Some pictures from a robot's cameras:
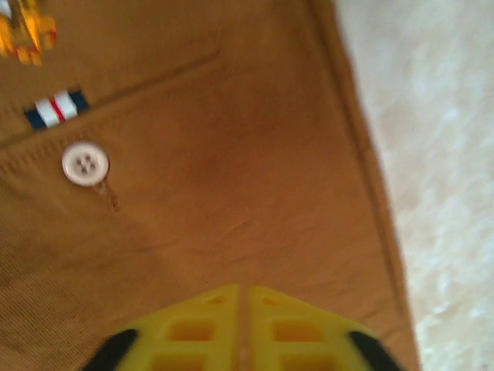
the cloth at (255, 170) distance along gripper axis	84 millimetres
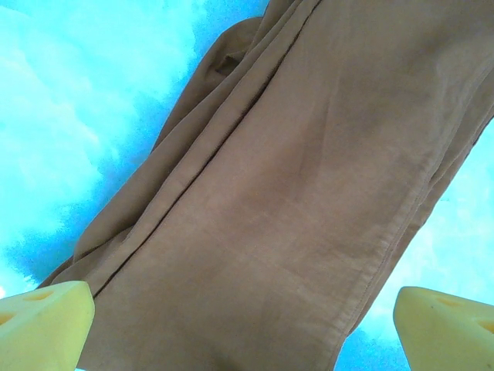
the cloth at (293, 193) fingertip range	157 millimetres
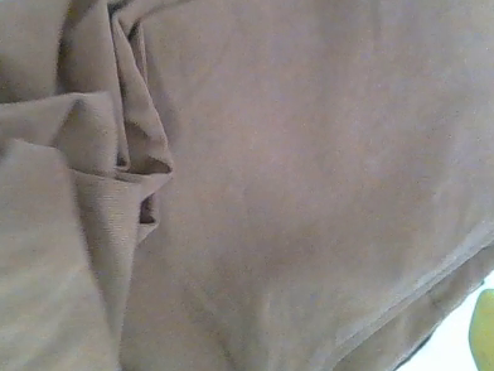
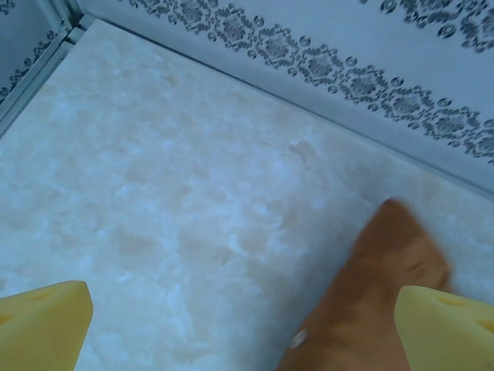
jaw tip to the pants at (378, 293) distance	223 millimetres
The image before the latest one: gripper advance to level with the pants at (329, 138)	127 millimetres
